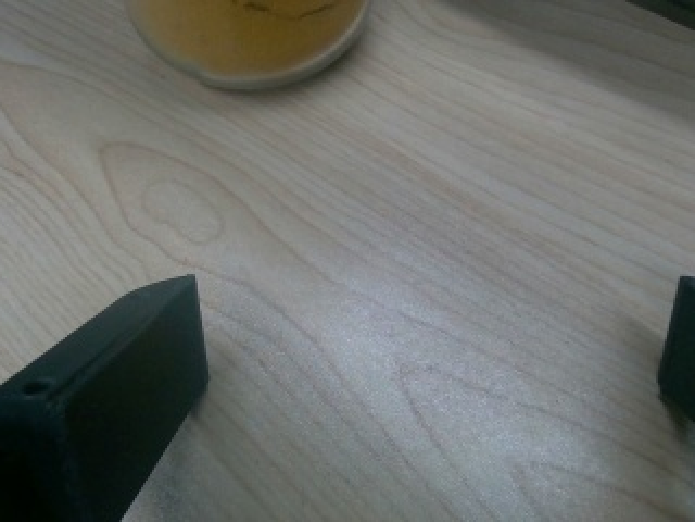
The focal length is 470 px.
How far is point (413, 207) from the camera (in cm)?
11.0
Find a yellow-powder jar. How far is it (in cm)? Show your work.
Pixel: (248, 44)
Edges: (148, 44), (348, 44)
Apparent span = 348 - 148 = 200 px
Actual span ~ 4.9 cm
Distance from the camera = focal length * actual span / apparent span = 470 * 4.9 / 200 = 11.5 cm
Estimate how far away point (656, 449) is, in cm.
8.6
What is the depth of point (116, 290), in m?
0.101
